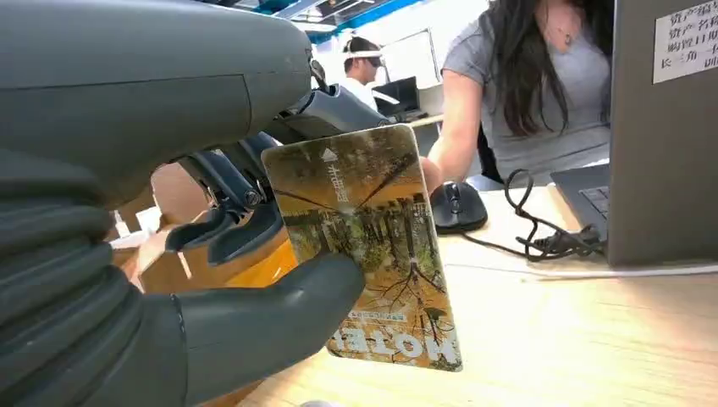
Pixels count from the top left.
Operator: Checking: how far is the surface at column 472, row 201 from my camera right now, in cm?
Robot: 37.4 centimeters
